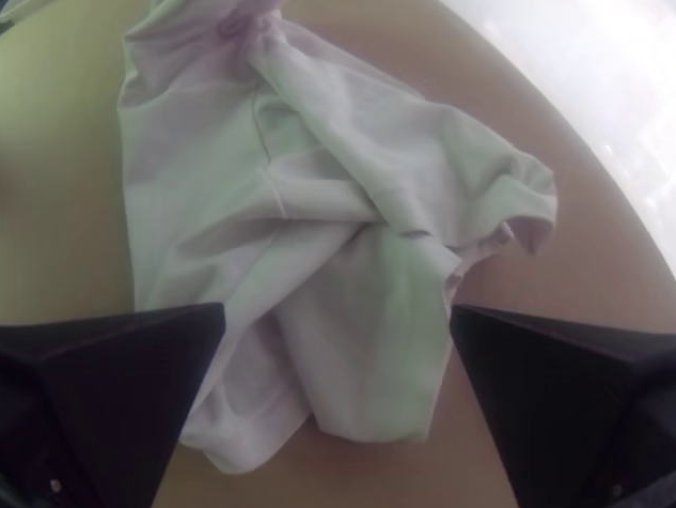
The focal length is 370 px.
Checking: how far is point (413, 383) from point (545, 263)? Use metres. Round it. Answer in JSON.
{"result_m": 0.15}
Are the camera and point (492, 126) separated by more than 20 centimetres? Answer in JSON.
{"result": true}
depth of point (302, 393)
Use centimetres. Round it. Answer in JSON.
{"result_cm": 21}
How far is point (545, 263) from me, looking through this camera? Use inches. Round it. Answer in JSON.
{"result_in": 10}
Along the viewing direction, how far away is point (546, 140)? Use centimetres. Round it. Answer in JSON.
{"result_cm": 28}
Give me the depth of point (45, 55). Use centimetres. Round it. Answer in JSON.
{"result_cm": 31}
